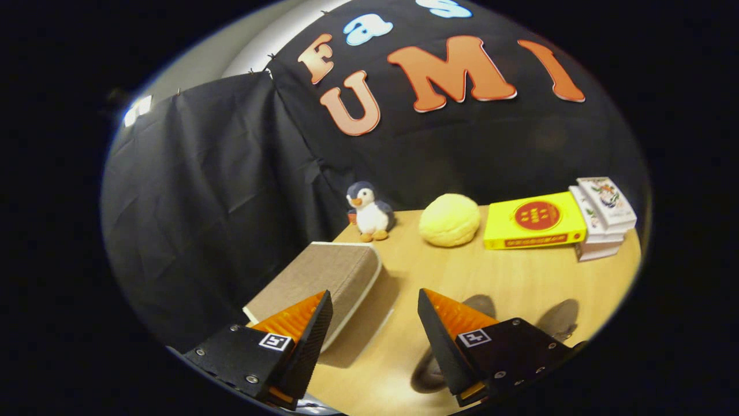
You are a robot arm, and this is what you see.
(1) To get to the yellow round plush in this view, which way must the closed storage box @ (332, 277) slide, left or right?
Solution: right
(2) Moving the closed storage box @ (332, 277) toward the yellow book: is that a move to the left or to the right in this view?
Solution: right
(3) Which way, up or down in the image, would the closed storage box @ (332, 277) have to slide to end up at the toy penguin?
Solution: up
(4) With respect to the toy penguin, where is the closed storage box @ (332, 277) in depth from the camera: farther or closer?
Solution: closer
